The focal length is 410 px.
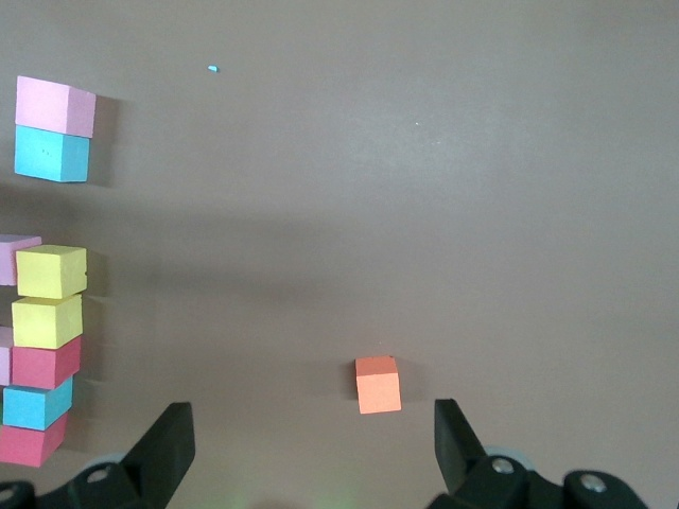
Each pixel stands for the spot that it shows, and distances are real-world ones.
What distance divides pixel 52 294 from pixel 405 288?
1.619 feet

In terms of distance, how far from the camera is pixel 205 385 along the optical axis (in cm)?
64.5

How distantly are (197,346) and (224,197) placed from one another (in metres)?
0.234

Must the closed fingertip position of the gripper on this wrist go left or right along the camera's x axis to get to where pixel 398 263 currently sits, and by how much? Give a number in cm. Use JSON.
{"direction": "right", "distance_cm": 9.5}

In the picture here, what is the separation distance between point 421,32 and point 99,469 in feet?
1.949

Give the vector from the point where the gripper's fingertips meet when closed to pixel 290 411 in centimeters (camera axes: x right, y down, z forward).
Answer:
(-7.2, 19.0, 49.1)

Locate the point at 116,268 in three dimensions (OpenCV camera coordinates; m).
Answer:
(-0.336, 0.019, 0.608)

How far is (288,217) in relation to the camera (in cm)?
59.5

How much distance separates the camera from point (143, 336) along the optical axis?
629 millimetres

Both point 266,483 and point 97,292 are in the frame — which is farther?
point 266,483

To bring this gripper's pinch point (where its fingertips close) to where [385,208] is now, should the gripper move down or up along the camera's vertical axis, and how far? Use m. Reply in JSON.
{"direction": "up", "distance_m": 0.129}

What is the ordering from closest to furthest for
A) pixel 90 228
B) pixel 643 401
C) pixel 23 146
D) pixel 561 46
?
1. pixel 23 146
2. pixel 561 46
3. pixel 90 228
4. pixel 643 401

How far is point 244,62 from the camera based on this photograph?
0.555 metres

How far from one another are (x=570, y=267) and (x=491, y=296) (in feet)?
0.406

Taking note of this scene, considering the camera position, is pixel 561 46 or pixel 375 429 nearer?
pixel 561 46

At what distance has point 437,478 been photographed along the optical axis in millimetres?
679

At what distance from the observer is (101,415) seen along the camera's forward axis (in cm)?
65.4

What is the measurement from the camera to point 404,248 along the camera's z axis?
0.605 meters

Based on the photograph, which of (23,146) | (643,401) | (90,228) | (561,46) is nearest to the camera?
(23,146)

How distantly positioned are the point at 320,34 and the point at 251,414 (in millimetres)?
574

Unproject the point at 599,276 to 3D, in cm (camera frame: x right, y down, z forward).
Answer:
(38.9, 3.0, 61.4)

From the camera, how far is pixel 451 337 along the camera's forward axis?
632 millimetres

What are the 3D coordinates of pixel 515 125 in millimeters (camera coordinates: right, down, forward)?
(243, -183, 572)

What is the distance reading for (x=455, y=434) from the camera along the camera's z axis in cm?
12.5

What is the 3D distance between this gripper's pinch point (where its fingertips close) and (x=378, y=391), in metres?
0.446

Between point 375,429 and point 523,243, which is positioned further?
point 375,429

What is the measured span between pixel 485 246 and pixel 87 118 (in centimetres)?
58.5
